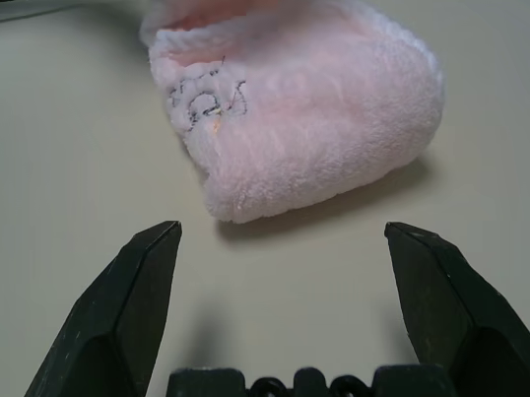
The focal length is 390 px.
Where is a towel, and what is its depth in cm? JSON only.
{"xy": [314, 116], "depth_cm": 18.4}
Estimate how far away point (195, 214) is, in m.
0.183
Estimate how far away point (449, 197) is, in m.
0.209
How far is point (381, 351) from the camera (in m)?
0.147
